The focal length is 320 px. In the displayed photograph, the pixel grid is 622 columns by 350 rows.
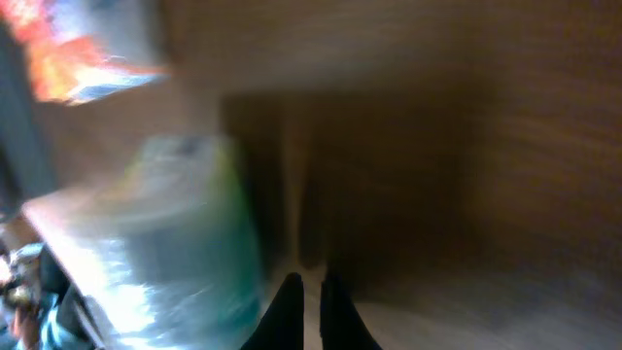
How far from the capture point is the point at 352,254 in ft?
0.281

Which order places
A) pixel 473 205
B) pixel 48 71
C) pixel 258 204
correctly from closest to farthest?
pixel 473 205, pixel 258 204, pixel 48 71

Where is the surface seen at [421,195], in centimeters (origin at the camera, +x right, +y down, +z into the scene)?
(2.4, 0.5, 6.6)

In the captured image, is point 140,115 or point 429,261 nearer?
point 429,261

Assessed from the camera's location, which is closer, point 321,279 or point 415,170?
point 415,170

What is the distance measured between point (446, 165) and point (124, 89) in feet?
0.451

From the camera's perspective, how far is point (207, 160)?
0.100m

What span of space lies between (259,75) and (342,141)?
0.096ft

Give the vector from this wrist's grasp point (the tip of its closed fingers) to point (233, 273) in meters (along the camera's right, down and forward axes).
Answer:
(-0.023, -0.004, 0.004)

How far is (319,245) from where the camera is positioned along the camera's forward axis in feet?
0.304

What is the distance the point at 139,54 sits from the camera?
0.339ft

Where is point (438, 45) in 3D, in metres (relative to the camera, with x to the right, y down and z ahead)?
(0.023, -0.022, 0.054)

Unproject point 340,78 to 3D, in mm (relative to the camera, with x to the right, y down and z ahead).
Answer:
(7, -21, 69)

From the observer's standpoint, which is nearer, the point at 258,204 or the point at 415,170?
the point at 415,170

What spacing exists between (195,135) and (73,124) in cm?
14.8

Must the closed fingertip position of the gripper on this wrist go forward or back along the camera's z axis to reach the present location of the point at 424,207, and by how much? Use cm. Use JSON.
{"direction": "back", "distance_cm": 2.8}

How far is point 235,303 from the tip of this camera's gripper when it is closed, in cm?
2.4

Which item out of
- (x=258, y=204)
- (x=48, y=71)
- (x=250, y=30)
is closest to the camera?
(x=250, y=30)

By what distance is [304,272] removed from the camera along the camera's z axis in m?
0.102

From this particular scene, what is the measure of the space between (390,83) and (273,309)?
0.178ft

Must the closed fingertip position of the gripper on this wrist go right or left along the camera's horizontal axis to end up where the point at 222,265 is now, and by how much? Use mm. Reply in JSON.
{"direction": "left", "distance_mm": 26}

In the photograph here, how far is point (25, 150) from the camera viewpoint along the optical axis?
27.4 centimetres

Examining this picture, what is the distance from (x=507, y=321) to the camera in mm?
64

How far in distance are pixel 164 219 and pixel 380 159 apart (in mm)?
62

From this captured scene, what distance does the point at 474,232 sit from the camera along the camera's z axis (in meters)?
0.062

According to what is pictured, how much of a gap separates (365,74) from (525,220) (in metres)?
0.040

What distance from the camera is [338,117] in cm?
7.3
